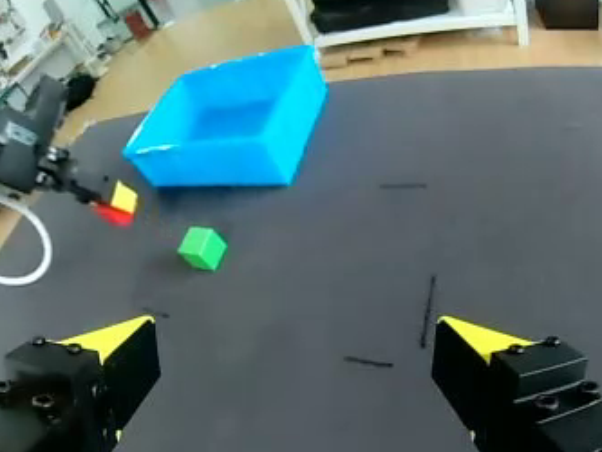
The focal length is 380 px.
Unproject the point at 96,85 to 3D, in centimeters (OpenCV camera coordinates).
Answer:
(-224.6, -148.0, 355.1)

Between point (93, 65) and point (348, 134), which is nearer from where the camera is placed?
point (348, 134)

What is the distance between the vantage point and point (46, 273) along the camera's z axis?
50.6 centimetres

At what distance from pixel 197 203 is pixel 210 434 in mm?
270

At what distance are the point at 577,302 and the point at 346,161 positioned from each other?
26.2 centimetres

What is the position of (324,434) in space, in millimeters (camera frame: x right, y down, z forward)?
(16, 149, 242)

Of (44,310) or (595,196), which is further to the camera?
(44,310)

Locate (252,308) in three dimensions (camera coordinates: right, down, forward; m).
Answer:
(-0.043, 0.073, 0.332)

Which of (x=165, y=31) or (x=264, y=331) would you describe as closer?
(x=264, y=331)

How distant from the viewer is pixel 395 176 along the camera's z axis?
1.164 ft

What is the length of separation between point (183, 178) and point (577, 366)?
0.449 metres

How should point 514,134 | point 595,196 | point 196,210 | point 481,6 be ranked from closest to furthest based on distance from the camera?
point 595,196, point 514,134, point 196,210, point 481,6

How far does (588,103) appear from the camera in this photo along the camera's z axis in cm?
30.0

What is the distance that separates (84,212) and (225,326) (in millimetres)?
378

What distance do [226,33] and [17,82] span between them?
8.532ft

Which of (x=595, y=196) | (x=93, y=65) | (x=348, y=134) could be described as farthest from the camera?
(x=93, y=65)

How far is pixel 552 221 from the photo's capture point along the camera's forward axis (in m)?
0.260

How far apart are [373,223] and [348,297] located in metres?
0.073

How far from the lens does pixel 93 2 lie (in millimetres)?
3584

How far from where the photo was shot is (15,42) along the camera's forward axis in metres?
3.199

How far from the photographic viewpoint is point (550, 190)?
0.900 feet

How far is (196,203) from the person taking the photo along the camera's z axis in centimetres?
45.3

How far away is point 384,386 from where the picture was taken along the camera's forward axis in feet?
0.816
